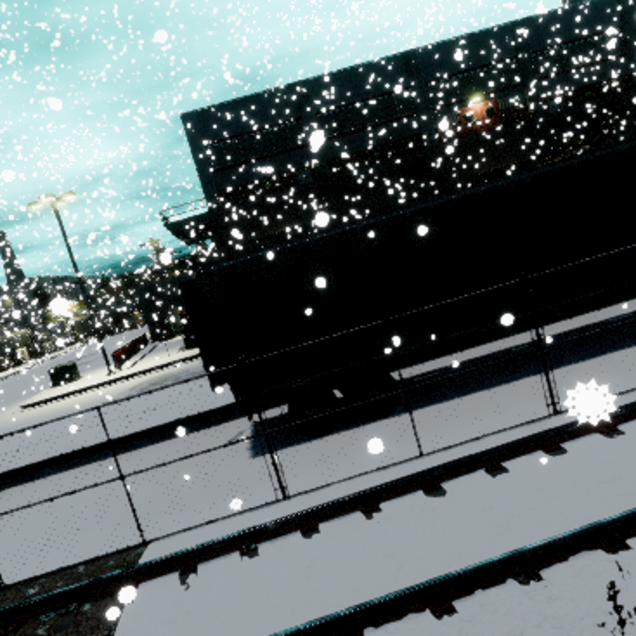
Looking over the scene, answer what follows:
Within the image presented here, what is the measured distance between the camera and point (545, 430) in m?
7.07

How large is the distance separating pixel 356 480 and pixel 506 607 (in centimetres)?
346

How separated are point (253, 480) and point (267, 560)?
3901 millimetres

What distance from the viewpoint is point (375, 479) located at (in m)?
7.49

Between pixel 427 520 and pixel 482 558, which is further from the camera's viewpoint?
pixel 427 520

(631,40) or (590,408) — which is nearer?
(590,408)

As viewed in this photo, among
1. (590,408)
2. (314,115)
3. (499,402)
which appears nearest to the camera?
(590,408)

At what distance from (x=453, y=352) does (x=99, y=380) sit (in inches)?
811

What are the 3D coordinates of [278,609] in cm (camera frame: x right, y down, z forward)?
(-39, 275, 506)

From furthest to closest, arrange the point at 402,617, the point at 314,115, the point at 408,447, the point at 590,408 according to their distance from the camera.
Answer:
the point at 314,115
the point at 408,447
the point at 402,617
the point at 590,408

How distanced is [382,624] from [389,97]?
40.5m

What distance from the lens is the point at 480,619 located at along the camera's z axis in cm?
432

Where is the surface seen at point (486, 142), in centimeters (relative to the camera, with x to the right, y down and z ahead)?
(1180, -1233, 4135)

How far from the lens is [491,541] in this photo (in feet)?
17.4

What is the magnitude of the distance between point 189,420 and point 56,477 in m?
3.70

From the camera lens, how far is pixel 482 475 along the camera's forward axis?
6.71 m

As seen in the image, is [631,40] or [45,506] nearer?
[45,506]

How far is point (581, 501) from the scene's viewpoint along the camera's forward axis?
567 centimetres

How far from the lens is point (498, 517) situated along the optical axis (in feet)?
18.8

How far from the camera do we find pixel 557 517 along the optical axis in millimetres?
5489

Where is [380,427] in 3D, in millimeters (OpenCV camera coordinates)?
(1189, 2188, 10952)

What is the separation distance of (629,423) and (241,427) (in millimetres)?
8895

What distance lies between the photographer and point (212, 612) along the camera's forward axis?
529 cm
